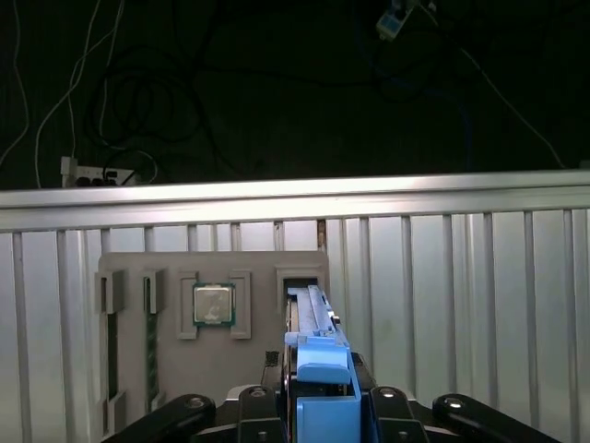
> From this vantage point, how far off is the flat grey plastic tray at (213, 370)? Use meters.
Close to 0.327 m.
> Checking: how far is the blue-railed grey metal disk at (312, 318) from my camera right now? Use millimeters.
Roughly 179 mm from the viewpoint.
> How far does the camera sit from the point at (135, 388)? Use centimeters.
32.3 cm or so.
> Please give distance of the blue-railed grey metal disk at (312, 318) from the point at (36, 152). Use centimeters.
That's roughly 133.0 cm.
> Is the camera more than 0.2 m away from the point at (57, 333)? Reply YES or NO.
YES
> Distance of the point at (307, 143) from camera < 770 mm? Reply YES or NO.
NO
